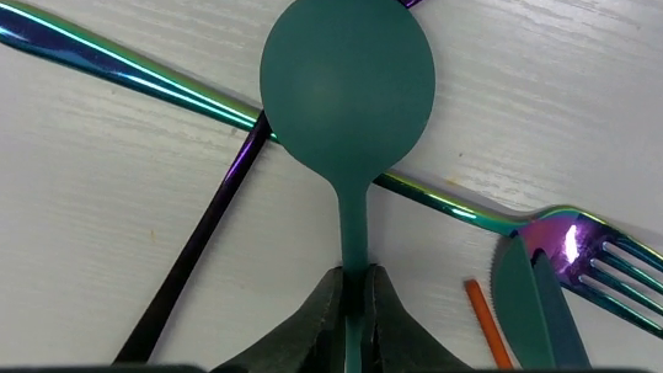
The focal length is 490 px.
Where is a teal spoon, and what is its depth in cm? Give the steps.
Location: (346, 62)
Edges: (294, 156), (434, 85)
Apparent size = sqrt((434 - 294)^2 + (156 - 85)^2) = 157 px
Physical size: about 3.9 cm
Distance from the camera = focal length * physical size / apparent size = 490 * 3.9 / 157 = 12.2 cm
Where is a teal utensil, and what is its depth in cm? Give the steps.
Location: (513, 283)
Edges: (495, 312), (540, 301)
Apparent size = sqrt((540 - 495)^2 + (312 - 301)^2) = 46 px
Physical size: about 1.4 cm
Distance from the camera = focal length * physical size / apparent size = 490 * 1.4 / 46 = 14.9 cm
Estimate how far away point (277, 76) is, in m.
0.116
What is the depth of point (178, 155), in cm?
13.6
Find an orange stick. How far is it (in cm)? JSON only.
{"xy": [472, 287], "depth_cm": 15.1}
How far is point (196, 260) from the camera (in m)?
0.150
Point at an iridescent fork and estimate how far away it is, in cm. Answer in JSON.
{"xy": [584, 246], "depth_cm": 14.2}
